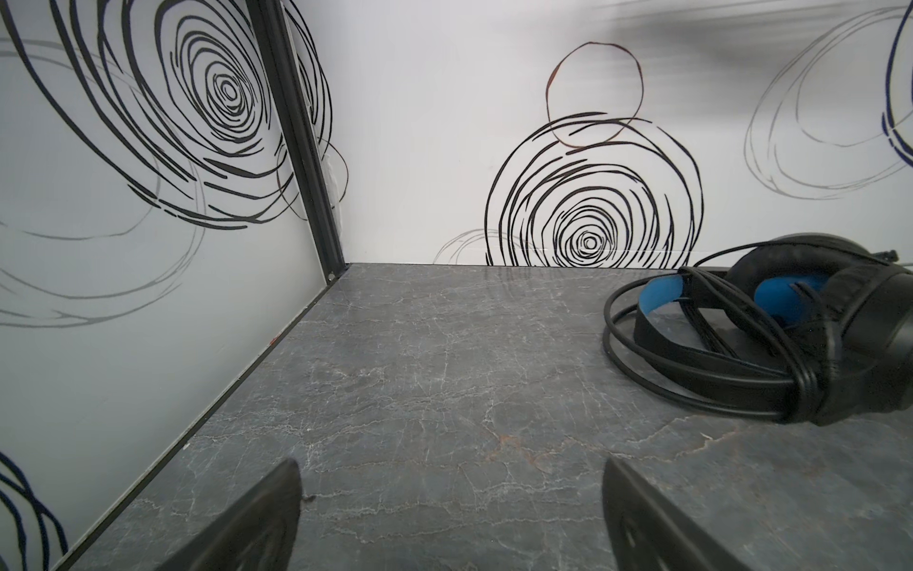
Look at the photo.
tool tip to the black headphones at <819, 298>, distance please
301 millimetres
